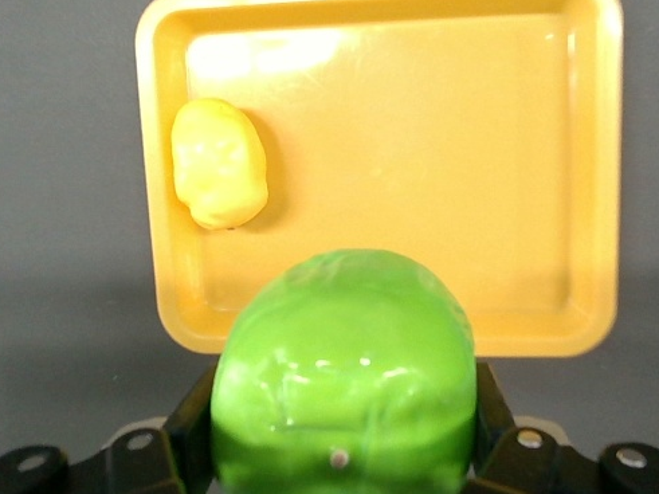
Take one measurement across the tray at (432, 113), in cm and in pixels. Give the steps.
Actual size: about 32.5 cm
Edge pixels: (145, 169), (618, 159)
Size in the image = sqrt((618 - 145)^2 + (169 - 159)^2) = 473 px
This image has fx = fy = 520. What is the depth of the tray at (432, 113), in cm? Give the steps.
Distance = focal length * actual size / size in the image = 520 * 32.5 / 473 = 35.7 cm
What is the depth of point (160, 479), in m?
0.098
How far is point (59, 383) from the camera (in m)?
0.434
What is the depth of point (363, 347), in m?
0.111
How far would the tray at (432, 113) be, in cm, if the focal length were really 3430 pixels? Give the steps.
Distance = focal length * actual size / size in the image = 3430 * 32.5 / 473 = 235.7 cm
